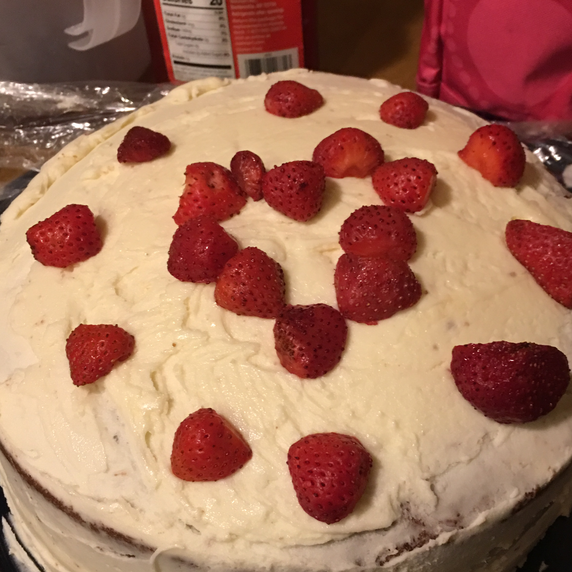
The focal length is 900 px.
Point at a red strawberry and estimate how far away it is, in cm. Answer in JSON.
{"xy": [510, 379], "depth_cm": 29.0}
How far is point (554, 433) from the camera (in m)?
0.31
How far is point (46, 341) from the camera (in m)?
0.33
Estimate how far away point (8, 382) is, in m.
0.33
